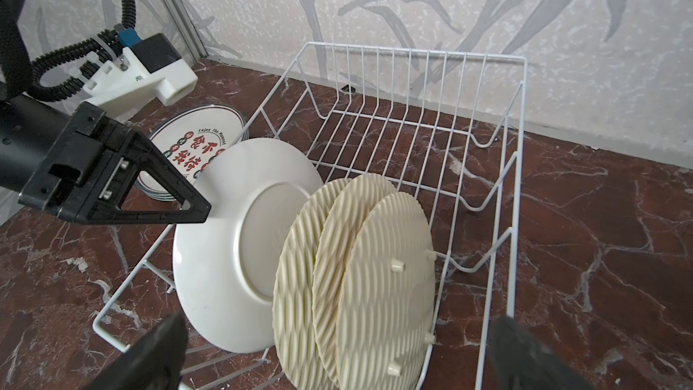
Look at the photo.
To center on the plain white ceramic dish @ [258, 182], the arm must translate left.
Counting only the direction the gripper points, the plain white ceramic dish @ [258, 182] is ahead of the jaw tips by 19.4 cm.
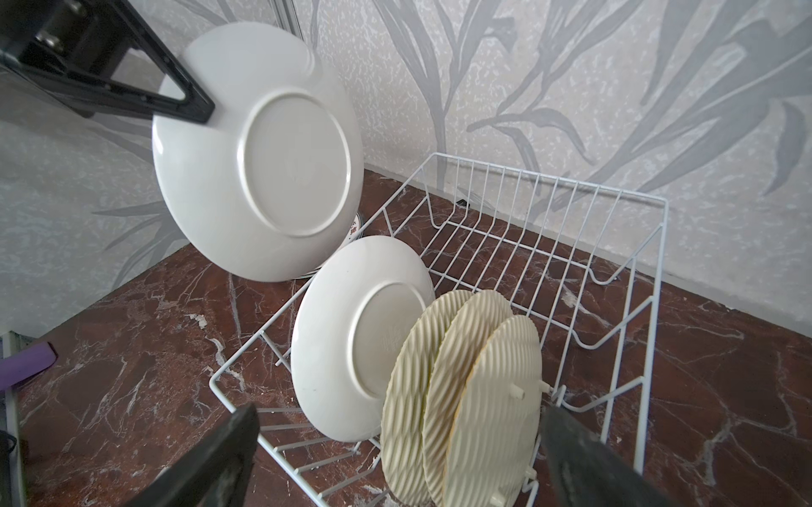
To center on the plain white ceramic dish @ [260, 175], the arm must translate left.
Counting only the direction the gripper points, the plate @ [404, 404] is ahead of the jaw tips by 7.8 cm.
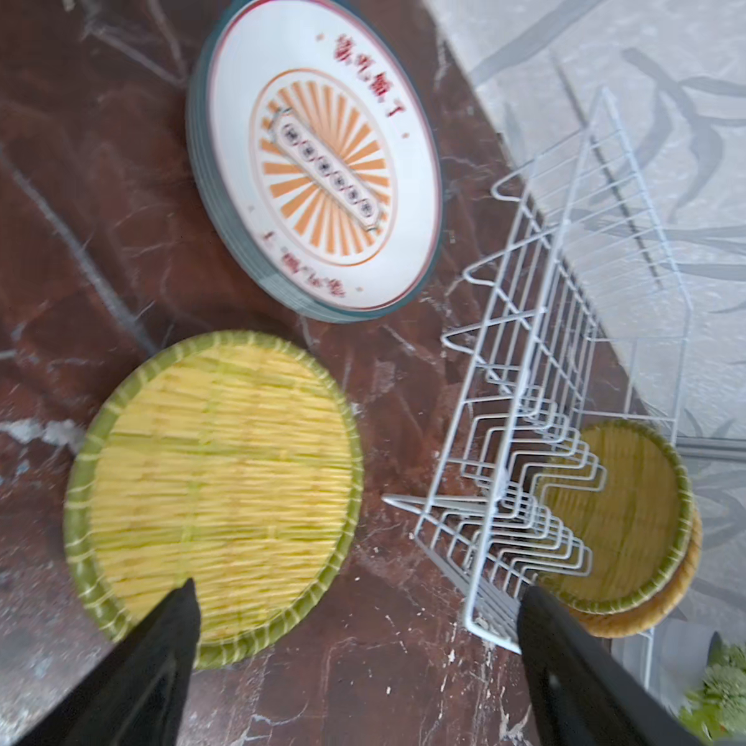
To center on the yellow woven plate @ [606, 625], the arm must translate right.
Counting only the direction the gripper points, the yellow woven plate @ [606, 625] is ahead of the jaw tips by 17.2 cm.
